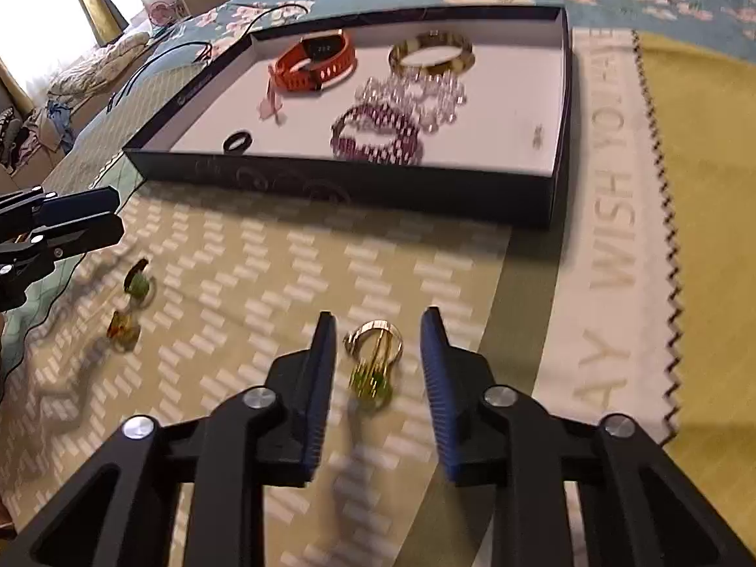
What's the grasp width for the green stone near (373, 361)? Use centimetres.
1.8 cm.

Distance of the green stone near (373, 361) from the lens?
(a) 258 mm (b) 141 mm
b

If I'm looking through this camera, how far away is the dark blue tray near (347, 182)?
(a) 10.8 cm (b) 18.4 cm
b

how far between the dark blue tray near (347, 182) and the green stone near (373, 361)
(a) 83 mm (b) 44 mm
a

